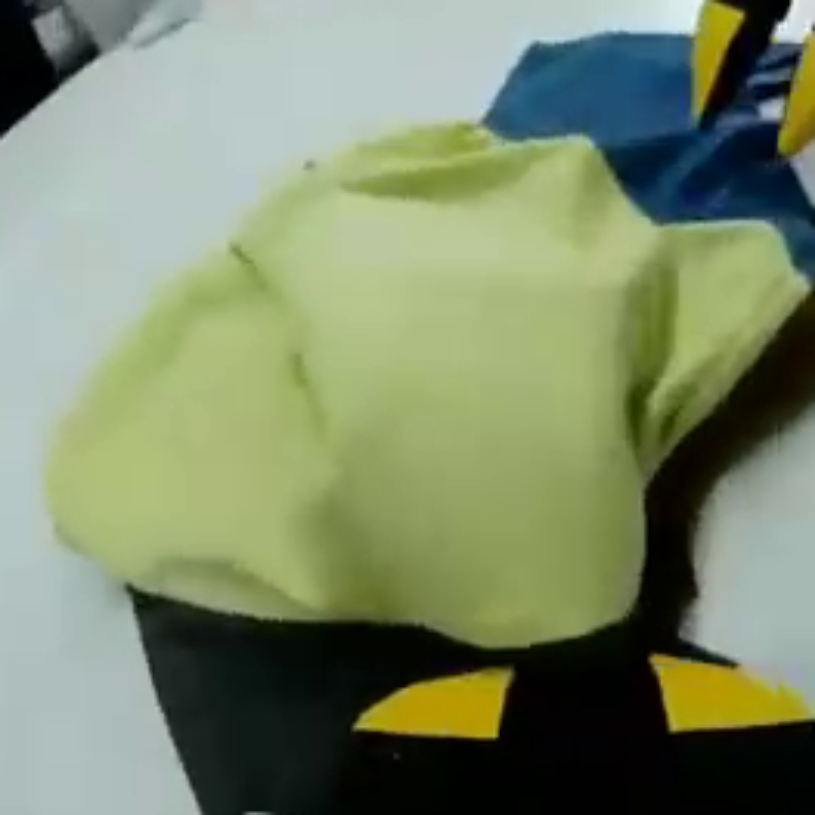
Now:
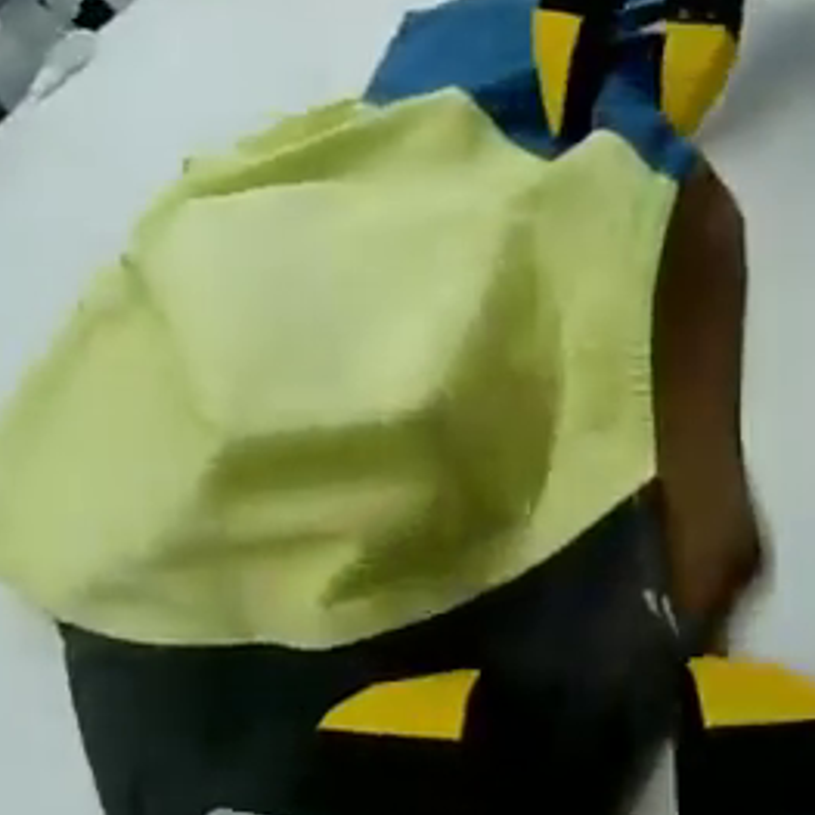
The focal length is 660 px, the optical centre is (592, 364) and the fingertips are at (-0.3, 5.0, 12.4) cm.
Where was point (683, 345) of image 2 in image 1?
[774, 421]
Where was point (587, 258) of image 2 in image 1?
[696, 327]
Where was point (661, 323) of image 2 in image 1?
[757, 399]
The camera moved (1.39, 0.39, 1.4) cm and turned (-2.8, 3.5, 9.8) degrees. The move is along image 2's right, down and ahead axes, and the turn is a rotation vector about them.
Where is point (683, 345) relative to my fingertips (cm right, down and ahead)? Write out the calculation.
Same point in image 1: (774, 421)
Lens distortion: too large to triangulate
Depth ≈ 15.9 cm
Right of the camera = (x - centre x) * depth / focal length = (683 - 592) * 15.9 / 660 = 2.2 cm
Down from the camera = (y - centre y) * depth / focal length = (345 - 364) * 15.9 / 660 = -0.5 cm
From the fingertips = (right, down, depth) - fingertips = (2.2, -0.5, 15.9) - (-0.3, 5.0, 12.4) = (2.5, -5.5, 3.5) cm
Between the fingers? no
